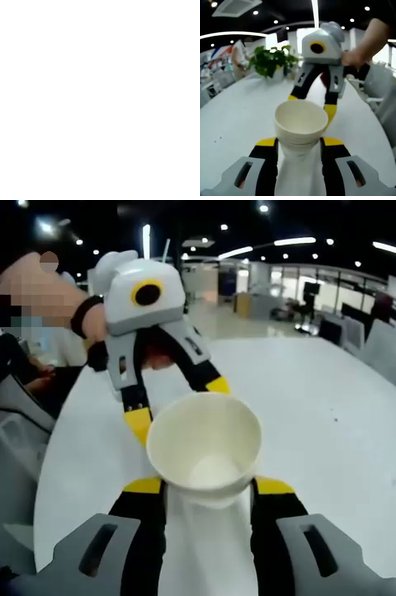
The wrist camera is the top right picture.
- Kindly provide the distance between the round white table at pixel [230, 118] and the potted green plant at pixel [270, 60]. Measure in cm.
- about 42.6 centimetres
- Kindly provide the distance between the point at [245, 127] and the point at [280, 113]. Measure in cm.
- about 24.0 centimetres
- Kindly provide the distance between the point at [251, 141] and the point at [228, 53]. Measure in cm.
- about 553.8 centimetres
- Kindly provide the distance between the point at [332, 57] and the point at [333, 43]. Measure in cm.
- about 2.6 centimetres
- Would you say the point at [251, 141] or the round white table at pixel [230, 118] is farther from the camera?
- the round white table at pixel [230, 118]
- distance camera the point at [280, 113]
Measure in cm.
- about 12.1 centimetres
